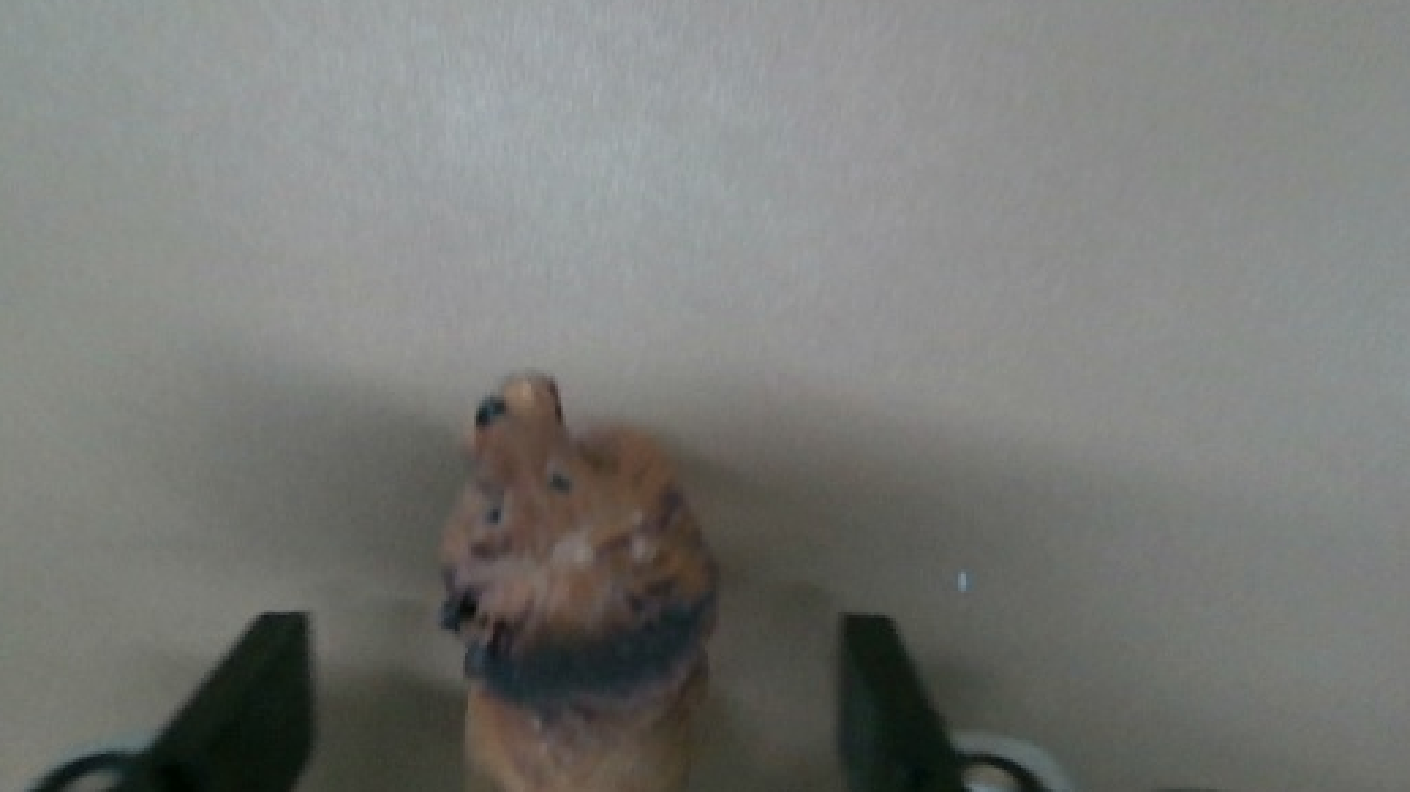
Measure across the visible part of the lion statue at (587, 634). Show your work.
Real span ≈ 3.1 cm
Edge pixels: (453, 634), (711, 634)
Apparent span = 711 - 453 = 258 px
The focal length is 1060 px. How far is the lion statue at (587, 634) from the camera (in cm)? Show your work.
Distance = focal length × real span / apparent span = 1060 × 3.1 / 258 = 12.7 cm
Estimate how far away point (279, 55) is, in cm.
18.5
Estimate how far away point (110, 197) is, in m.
0.185
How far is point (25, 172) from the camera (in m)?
0.186
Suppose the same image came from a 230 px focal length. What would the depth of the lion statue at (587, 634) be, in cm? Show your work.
Distance = focal length × real span / apparent span = 230 × 3.1 / 258 = 2.8 cm
